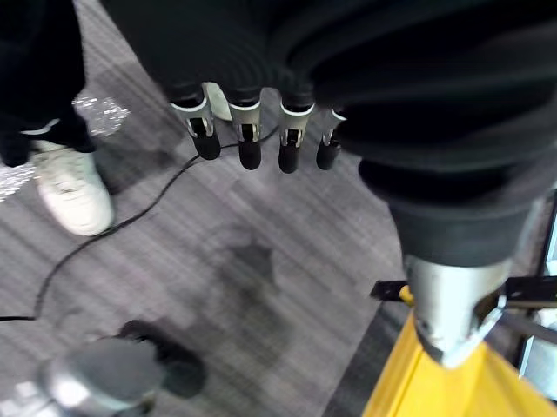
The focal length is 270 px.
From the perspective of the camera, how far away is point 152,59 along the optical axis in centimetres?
11.1

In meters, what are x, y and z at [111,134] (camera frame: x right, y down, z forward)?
(-0.352, -0.185, 0.551)

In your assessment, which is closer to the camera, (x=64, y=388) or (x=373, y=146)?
(x=373, y=146)

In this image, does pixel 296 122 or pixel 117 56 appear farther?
pixel 117 56

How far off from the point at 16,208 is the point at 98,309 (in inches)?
9.47

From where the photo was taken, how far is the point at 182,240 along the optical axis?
0.557 m

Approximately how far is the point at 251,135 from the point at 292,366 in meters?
0.539

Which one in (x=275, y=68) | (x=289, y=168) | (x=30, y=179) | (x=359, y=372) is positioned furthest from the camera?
(x=359, y=372)

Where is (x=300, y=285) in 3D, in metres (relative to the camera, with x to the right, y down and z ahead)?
(0.036, 0.138, 0.604)

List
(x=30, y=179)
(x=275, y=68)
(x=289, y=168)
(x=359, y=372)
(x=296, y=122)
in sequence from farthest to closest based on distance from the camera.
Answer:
(x=359, y=372), (x=30, y=179), (x=289, y=168), (x=296, y=122), (x=275, y=68)

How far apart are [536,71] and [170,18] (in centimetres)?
10.5

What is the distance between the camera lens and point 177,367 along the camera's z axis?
1.721 feet

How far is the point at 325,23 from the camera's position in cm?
7.6

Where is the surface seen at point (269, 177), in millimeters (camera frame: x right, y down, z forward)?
(-36, -110, 626)

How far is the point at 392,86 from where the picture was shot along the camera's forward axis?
0.081m

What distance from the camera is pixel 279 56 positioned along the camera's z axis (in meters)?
0.093

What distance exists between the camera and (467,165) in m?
0.088

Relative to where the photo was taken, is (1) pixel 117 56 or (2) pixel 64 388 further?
(1) pixel 117 56

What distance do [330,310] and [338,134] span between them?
551 mm

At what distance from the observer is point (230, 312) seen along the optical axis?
0.562 m

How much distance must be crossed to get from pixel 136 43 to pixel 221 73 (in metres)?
0.034

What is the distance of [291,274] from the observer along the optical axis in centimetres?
60.3
